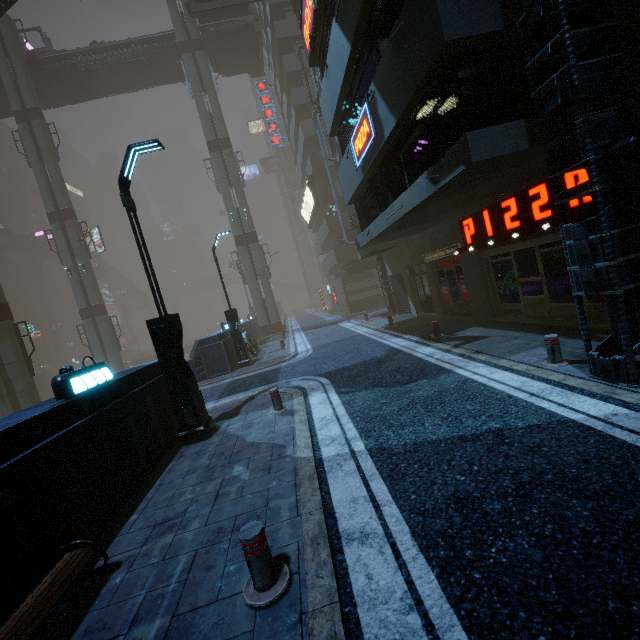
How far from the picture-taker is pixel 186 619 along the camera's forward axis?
9.73ft

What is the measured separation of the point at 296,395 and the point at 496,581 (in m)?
6.73

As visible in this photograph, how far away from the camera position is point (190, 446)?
24.0ft

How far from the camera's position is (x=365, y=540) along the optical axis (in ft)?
10.9

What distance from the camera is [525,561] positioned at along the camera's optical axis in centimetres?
265

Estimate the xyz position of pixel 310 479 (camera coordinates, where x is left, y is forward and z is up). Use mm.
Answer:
(138, 4648, -2317)

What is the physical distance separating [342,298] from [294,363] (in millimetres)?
20006

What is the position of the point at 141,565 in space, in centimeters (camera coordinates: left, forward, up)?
(215, 385, -295)

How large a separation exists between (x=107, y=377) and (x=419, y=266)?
14.2 m

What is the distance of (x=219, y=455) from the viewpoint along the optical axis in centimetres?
640

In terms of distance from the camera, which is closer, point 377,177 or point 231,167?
point 377,177

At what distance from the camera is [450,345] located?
9.80 meters

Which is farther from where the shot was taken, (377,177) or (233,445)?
(377,177)

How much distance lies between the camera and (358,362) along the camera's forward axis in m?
10.9

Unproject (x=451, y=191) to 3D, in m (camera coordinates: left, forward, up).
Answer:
(-3.01, 7.34, 2.95)

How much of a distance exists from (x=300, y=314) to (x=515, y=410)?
5347cm

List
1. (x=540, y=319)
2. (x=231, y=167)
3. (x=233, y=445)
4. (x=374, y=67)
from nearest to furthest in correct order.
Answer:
1. (x=233, y=445)
2. (x=374, y=67)
3. (x=540, y=319)
4. (x=231, y=167)

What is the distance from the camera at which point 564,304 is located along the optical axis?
848 centimetres

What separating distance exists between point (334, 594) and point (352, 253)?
1168 inches

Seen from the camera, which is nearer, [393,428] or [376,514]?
[376,514]

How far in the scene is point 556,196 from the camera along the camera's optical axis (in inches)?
199

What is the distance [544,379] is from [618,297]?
1954mm

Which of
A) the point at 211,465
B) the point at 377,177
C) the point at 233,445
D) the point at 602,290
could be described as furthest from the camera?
the point at 377,177
